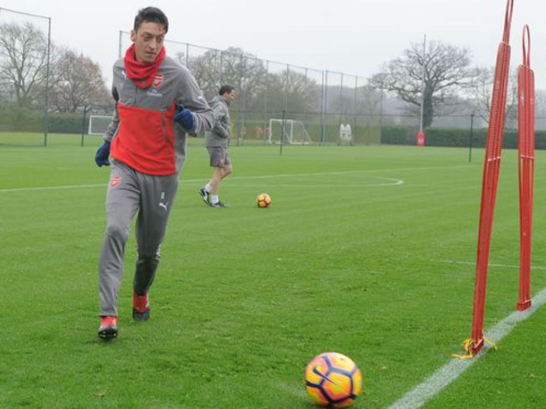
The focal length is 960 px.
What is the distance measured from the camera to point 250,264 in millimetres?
9558

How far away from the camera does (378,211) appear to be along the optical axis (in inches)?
626

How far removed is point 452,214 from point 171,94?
10267mm

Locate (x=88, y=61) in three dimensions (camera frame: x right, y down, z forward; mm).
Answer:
(-13125, -10198, 67966)

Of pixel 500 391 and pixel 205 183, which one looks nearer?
pixel 500 391

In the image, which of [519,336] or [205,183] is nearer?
[519,336]

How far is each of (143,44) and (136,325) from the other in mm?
1928

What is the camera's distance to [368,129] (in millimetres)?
78354

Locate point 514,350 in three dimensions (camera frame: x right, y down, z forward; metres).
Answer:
(1.56, 0.94, 6.14)

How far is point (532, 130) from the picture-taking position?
785 centimetres

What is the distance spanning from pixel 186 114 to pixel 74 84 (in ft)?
190

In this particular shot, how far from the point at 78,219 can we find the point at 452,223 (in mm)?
5488

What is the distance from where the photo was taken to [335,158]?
42096 mm

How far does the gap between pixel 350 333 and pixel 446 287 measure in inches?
93.7

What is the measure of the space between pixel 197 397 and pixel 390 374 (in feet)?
3.89

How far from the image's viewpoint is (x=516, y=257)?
10.8 metres

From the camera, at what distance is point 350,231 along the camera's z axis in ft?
41.8

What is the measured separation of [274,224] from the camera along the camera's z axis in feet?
44.0

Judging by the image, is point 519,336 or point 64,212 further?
point 64,212

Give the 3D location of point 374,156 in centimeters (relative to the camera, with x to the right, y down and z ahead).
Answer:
(509, -241, 4770)

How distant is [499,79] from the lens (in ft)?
19.3

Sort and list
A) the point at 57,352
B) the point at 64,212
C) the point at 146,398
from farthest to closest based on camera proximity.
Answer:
the point at 64,212
the point at 57,352
the point at 146,398

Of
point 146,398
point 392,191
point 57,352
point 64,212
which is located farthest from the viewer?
point 392,191
